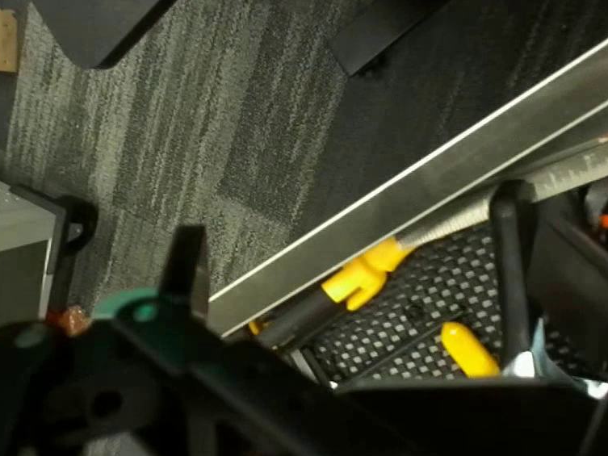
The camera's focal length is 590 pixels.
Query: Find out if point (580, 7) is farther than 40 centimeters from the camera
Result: yes
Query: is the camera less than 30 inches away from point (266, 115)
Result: no
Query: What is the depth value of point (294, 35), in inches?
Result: ~42.4 inches
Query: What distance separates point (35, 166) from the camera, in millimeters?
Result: ~1419 millimeters
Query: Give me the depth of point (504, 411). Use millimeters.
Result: ~91 millimeters
